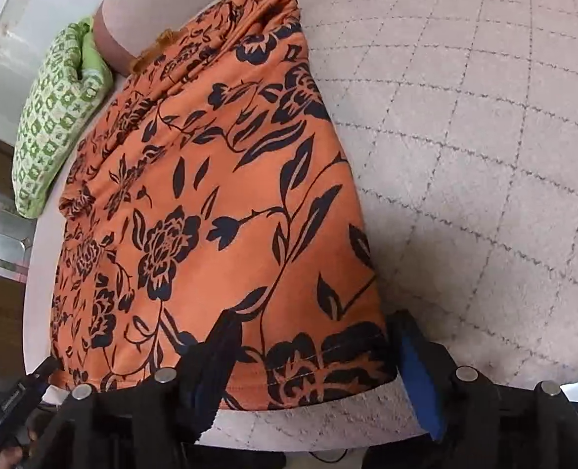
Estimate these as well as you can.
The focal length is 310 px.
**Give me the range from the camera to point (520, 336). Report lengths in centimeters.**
8cm

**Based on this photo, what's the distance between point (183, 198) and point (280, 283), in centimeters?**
10cm

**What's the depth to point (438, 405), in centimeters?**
6cm

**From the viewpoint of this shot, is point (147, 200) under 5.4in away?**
No

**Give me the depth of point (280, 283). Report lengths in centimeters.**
14cm

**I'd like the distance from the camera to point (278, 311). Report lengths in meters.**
0.14m

